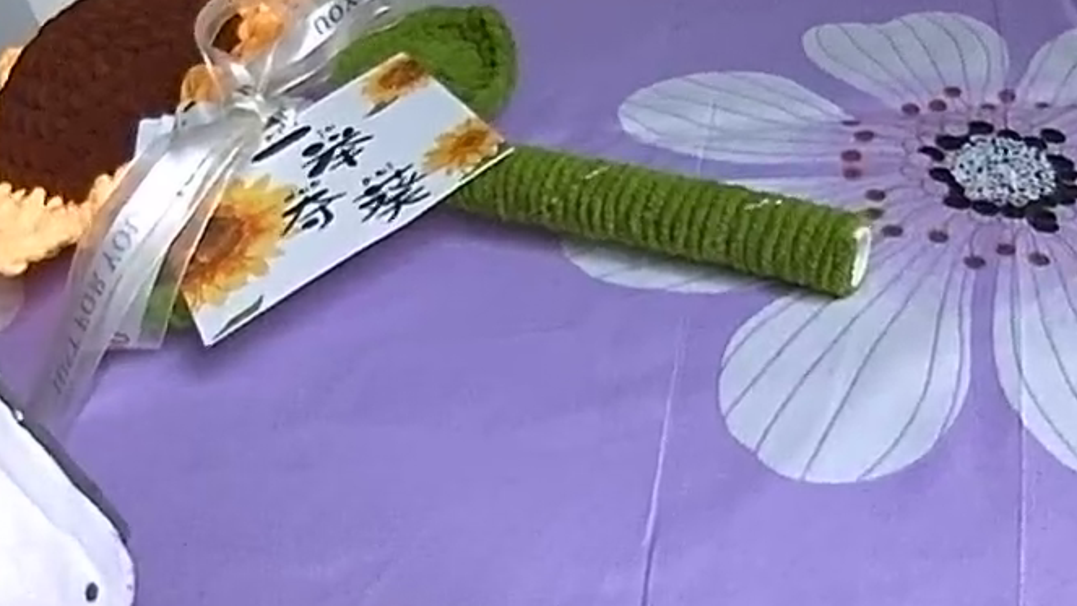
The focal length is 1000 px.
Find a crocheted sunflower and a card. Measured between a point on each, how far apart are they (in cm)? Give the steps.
Crocheted sunflower: at (43, 155), depth ≈ 35.9 cm
Card: at (377, 147), depth ≈ 31.6 cm
Offset in the image plane ≈ 14.7 cm
Depth offset = 35.9 - 31.6 = 4.3 cm
Total distance = √(offset in the image plane² + depth offset²) = √(14.7² + 4.3²) = 15.3 cm
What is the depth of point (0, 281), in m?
0.41
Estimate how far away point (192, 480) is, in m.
0.27
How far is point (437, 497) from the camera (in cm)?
24.1
